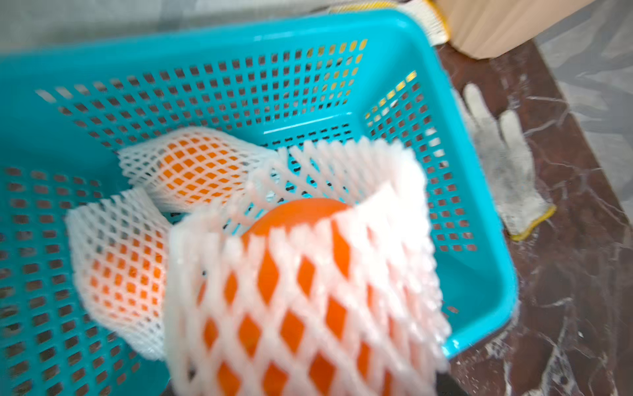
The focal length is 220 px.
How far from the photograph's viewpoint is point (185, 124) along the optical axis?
20.8 centimetres

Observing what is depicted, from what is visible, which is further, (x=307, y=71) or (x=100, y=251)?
(x=307, y=71)

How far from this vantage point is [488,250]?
0.612ft

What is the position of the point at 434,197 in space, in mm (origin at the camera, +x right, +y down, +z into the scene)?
(119, 0, 221)

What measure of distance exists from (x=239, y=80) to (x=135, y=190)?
121mm

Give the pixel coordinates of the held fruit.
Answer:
[301,291]

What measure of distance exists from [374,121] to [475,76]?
0.701 feet

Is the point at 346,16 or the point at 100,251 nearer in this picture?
the point at 100,251

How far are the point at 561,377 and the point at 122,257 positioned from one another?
0.53 meters

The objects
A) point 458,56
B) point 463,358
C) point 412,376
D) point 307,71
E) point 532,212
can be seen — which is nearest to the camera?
point 412,376

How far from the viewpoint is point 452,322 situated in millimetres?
176

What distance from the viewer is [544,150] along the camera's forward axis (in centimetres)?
35.1

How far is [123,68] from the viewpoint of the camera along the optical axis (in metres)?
0.15

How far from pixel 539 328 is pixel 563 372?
0.06 m

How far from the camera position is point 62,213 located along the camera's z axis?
0.561 feet

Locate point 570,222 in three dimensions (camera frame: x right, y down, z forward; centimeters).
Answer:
(39.4, 3.7, 34.1)

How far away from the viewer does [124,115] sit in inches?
7.02

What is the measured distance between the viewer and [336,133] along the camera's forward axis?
27.8 cm
